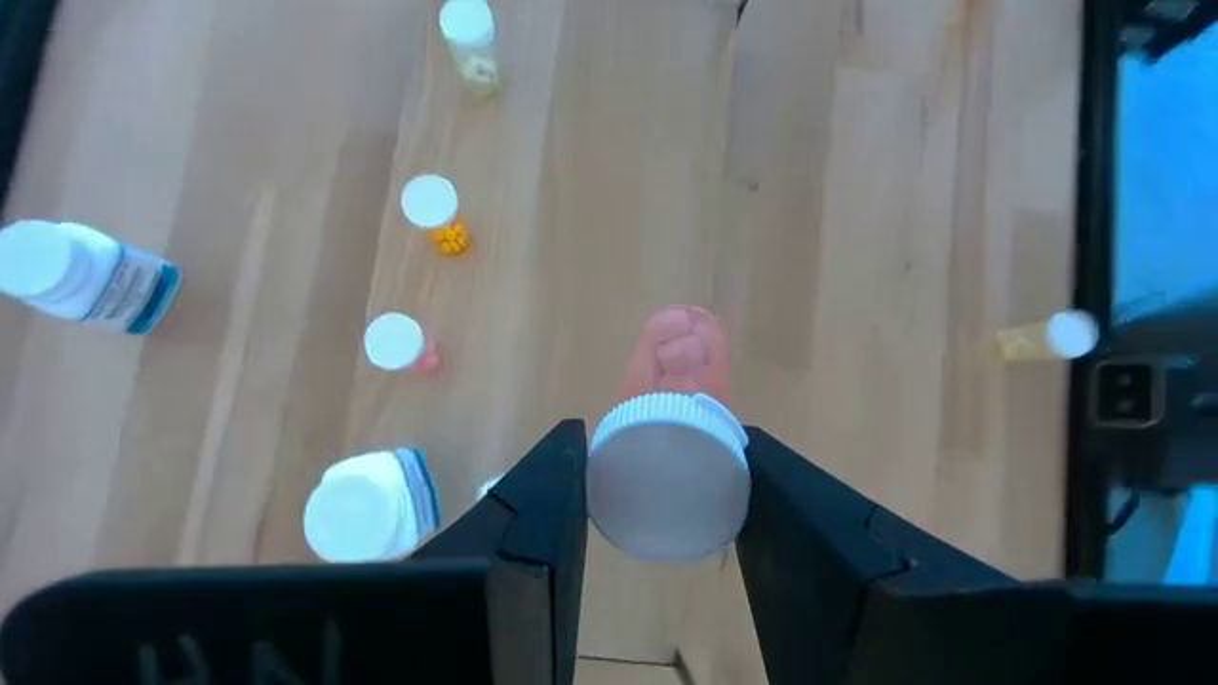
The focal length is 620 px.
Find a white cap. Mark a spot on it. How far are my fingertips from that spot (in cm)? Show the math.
Where the fingertips would meet: at (671, 456), depth ≈ 11.0 cm
White cap: at (670, 484), depth ≈ 9.2 cm
Forward = object depth - fingertip depth = 9.2 - 11.0 = -1.8 cm
Right of the fingertips ≈ -0.2 cm
Down from the fingertips ≈ 0.1 cm
Distance = √(forward² + right² + down²) = √((-1.8)² + (-0.2)² + 0.1²) = 1.8 cm
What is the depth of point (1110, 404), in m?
0.40
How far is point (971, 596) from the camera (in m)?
0.04
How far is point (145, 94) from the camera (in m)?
0.40
